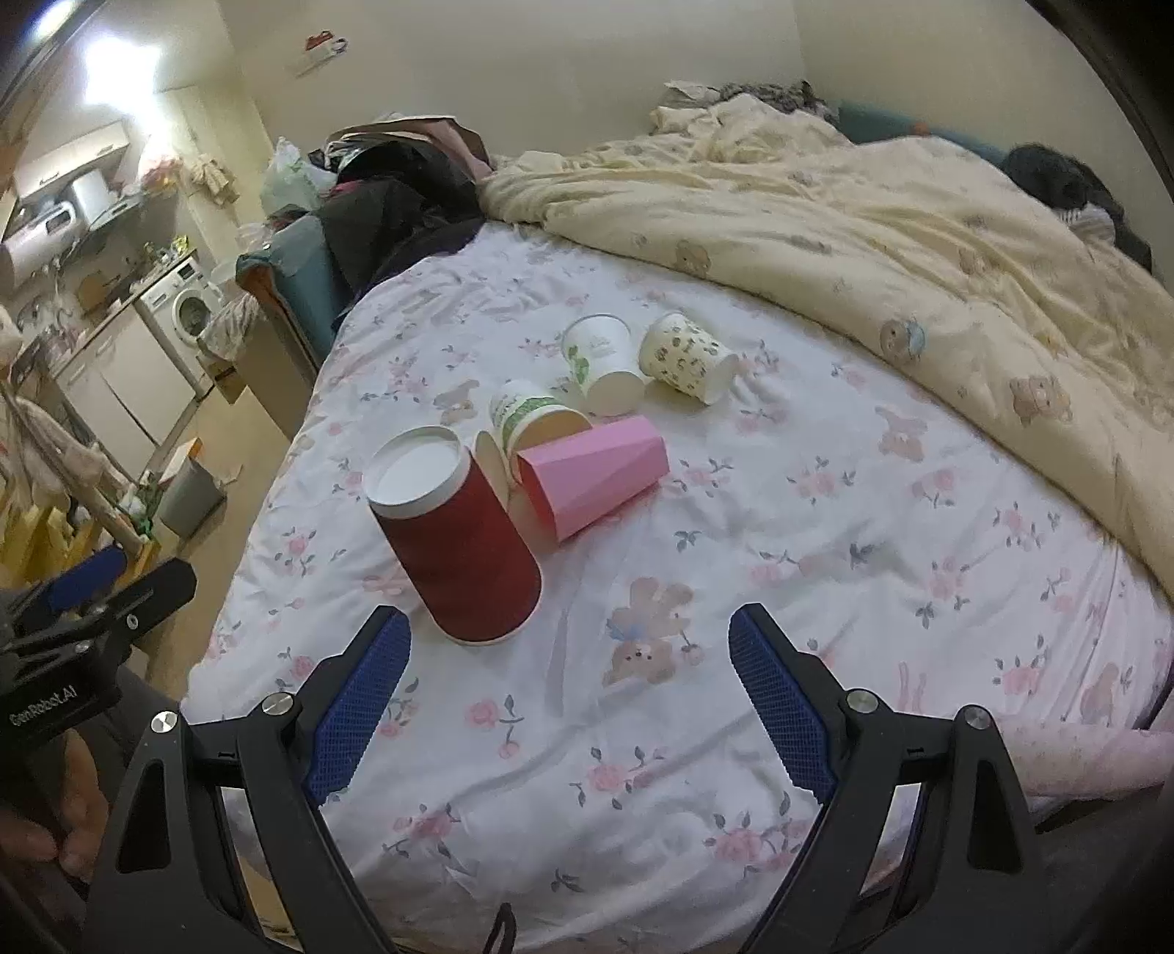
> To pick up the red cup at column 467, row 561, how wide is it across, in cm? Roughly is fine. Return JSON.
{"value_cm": 6}
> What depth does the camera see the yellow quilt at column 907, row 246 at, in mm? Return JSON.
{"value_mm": 398}
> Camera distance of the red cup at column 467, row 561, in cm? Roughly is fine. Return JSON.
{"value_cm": 24}
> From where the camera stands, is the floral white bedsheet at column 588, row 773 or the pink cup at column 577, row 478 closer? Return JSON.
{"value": "floral white bedsheet"}
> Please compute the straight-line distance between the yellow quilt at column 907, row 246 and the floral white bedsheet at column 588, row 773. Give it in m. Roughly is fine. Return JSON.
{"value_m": 0.66}
